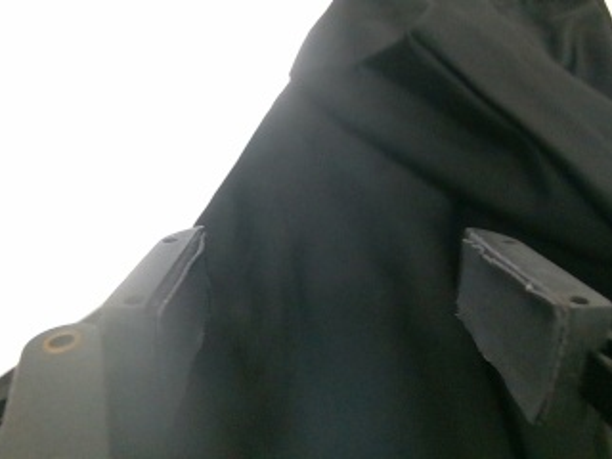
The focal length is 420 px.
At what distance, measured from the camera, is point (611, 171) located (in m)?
0.164

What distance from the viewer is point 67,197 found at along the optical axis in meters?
0.174

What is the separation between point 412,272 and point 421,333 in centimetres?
2.5

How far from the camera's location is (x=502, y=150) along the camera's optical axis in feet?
0.562

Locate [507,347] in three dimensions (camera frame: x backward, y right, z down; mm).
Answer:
(-83, 40, 23)

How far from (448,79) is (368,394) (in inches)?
5.01

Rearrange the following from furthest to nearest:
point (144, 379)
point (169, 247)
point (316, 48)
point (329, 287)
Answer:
point (316, 48)
point (329, 287)
point (169, 247)
point (144, 379)

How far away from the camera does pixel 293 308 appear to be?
14.5 centimetres

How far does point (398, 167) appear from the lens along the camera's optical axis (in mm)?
176

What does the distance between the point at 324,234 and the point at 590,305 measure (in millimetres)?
104

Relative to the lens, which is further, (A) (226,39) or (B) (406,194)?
(A) (226,39)

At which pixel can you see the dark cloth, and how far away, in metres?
(465, 123), 0.175 metres

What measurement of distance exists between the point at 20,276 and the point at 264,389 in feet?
0.349

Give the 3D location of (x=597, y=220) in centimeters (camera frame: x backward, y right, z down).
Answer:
(-15.8, 10.9, -0.3)

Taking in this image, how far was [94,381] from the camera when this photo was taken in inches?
2.13

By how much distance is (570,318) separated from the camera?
68 mm

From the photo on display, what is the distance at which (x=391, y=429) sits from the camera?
11.5 centimetres

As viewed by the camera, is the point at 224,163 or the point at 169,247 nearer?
the point at 169,247
